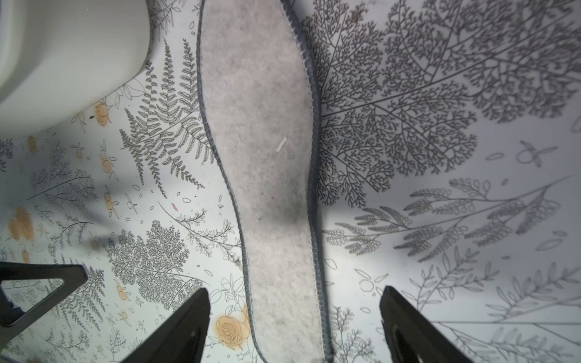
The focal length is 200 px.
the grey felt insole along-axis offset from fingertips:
76 mm
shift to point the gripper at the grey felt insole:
Left by 25 mm, then up by 82 mm
